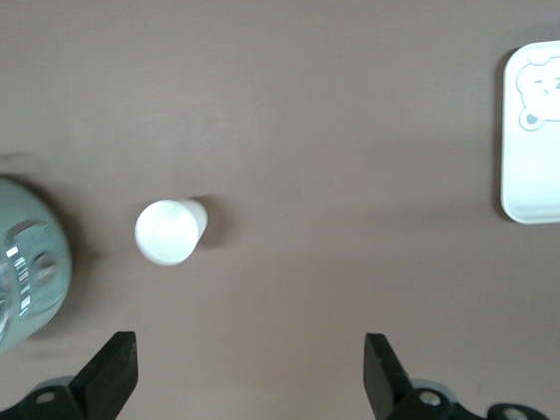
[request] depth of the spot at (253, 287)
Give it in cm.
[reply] 56.0 cm.
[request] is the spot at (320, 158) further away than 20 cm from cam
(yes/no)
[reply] Yes.
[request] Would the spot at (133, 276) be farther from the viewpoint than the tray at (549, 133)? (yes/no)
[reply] Yes.
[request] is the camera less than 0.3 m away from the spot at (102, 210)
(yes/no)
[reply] No.
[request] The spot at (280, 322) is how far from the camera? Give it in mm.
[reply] 567 mm.
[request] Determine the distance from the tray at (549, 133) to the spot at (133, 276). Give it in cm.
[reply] 59.8 cm.
